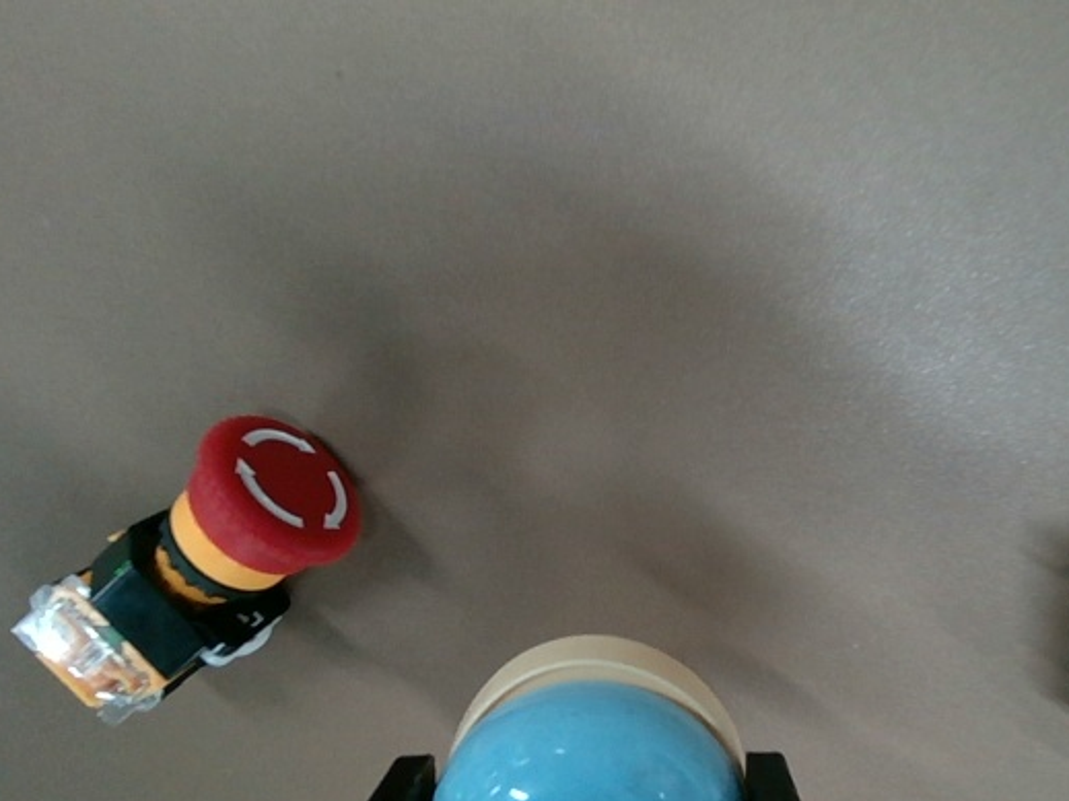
Camera distance of the red button seen at (272, 495) (centimetres)? Just the number.
Answer: 16.7
For my lab report, what is the width of the red button seen at (272, 495) (centimetres)? Just the number.
Answer: 3.6
